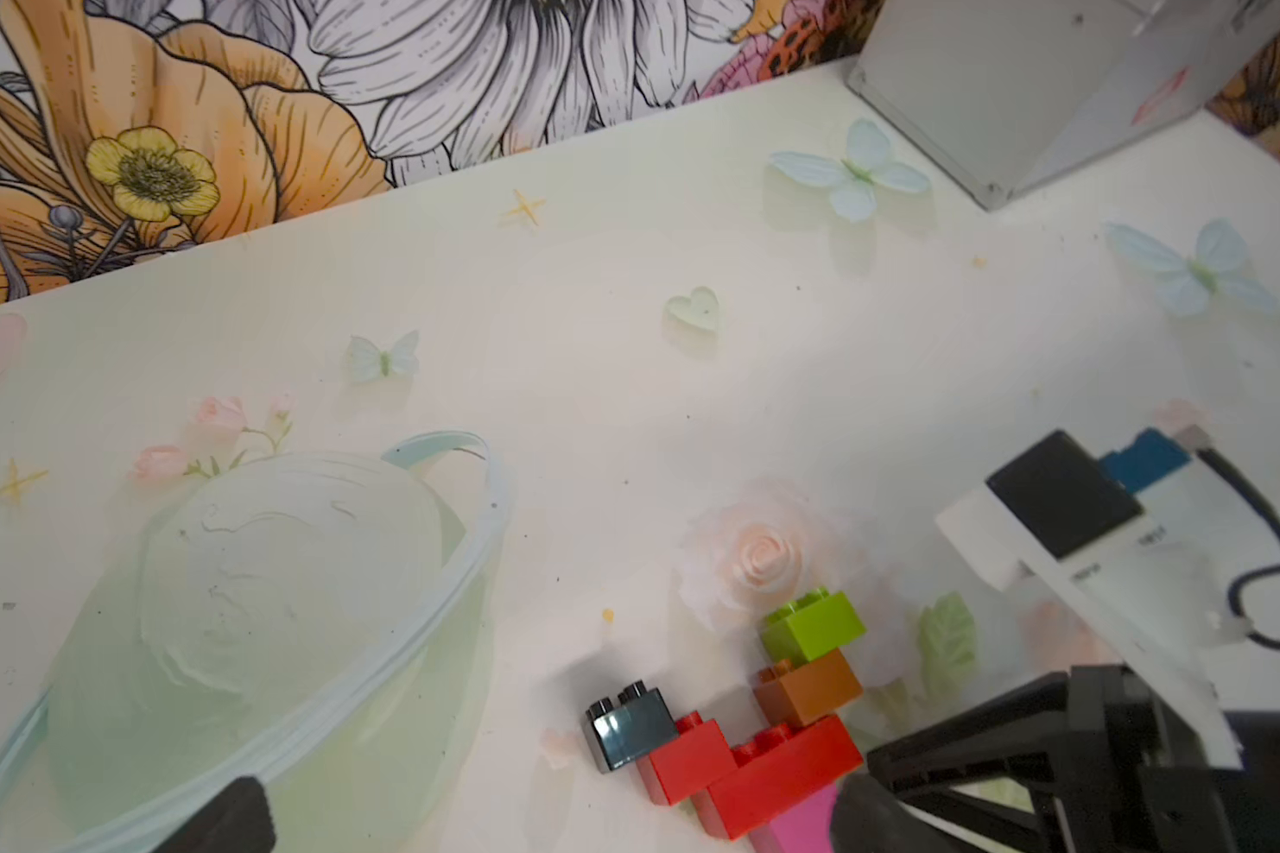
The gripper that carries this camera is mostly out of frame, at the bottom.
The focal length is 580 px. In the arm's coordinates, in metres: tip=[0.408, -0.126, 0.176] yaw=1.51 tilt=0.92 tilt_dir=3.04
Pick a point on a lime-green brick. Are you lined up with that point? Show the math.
Lime-green brick: at (818, 623)
Where the gripper would land if it went straight down: (535, 792)
Gap right in the picture ~ 0.124 m
Gap up in the picture ~ 0.064 m
Picture right, in the arm's axes = (cos(yaw), sin(yaw)) = (cos(1.51), sin(1.51)) = (0.061, 0.998)
Picture up, in the arm's axes = (-sin(yaw), cos(yaw)) = (-0.998, 0.061)
Move = gap right * picture right + gap up * picture up = 0.124 * (0.061, 0.998) + 0.064 * (-0.998, 0.061) = (-0.056, 0.128) m
Target = tip + move = (0.408, -0.126) + (-0.056, 0.128) = (0.352, 0.002) m
Distance to move = sqrt((-0.056)**2 + 0.128**2) = 0.140 m
Lined up (within 0.02 m)? 0.140 >= 0.02, so no
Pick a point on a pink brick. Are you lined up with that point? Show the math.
Pink brick: at (789, 843)
Where the gripper would land if it went straight down: (535, 792)
Gap right in the picture ~ 0.097 m
Gap up in the picture ~ -0.016 m
Picture right, in the arm's axes = (cos(yaw), sin(yaw)) = (cos(1.51), sin(1.51)) = (0.061, 0.998)
Picture up, in the arm's axes = (-sin(yaw), cos(yaw)) = (-0.998, 0.061)
Move = gap right * picture right + gap up * picture up = 0.097 * (0.061, 0.998) + (-0.016) * (-0.998, 0.061) = (0.022, 0.096) m
Target = tip + move = (0.408, -0.126) + (0.022, 0.096) = (0.430, -0.030) m
Distance to move = sqrt(0.022**2 + 0.096**2) = 0.098 m
Lined up (within 0.02 m)? 0.098 >= 0.02, so no
